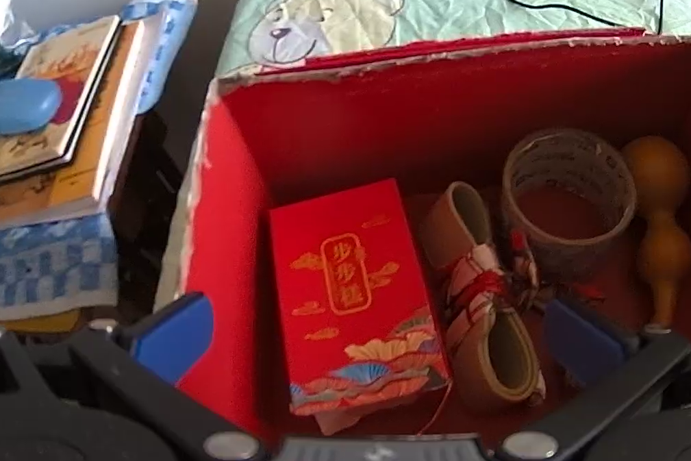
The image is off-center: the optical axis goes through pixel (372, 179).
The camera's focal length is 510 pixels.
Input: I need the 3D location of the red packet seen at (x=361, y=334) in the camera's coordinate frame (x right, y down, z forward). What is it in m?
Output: [-0.007, 0.081, 0.251]
